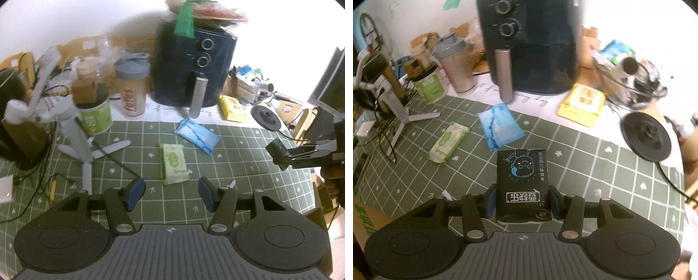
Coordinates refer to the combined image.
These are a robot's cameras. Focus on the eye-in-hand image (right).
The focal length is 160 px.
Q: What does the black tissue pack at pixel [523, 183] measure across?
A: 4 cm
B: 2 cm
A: A
